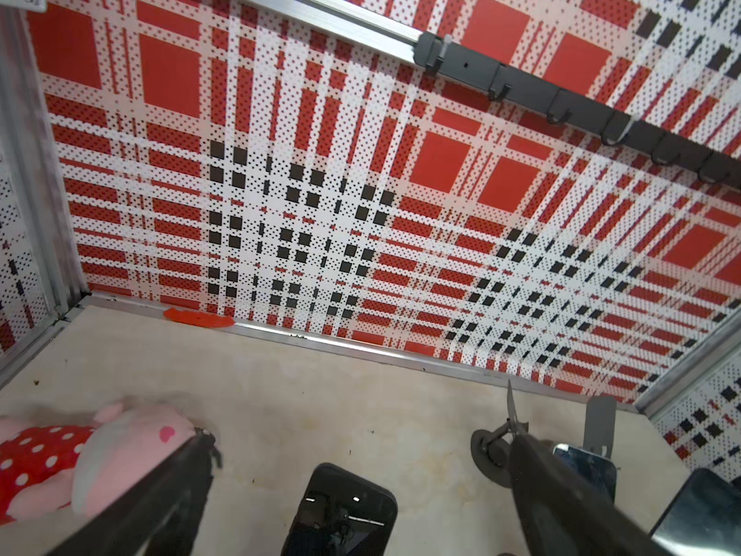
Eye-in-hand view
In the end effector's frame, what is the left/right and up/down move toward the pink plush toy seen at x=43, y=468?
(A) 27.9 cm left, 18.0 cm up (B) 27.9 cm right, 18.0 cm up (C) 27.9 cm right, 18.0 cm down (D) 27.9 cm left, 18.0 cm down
D

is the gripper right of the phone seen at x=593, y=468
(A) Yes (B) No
B

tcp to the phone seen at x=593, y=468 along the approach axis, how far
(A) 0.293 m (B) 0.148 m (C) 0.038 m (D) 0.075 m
B

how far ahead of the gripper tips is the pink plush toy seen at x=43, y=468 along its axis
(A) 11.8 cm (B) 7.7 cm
A

